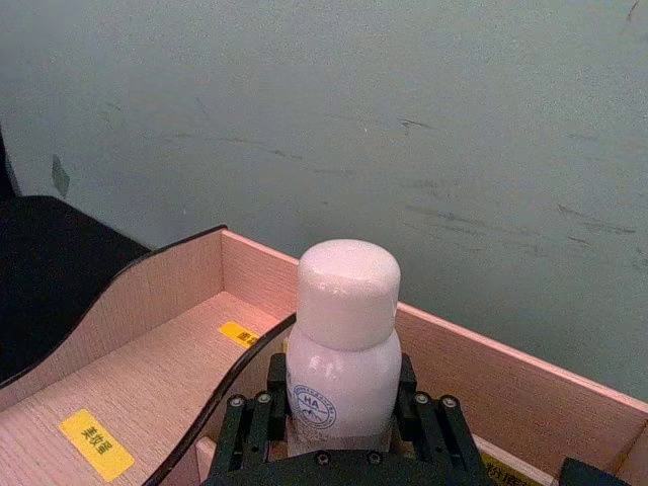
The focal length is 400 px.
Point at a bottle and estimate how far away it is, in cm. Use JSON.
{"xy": [344, 345], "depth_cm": 12.2}
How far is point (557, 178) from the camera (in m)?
0.23
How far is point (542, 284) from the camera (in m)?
0.26
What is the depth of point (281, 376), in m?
0.15
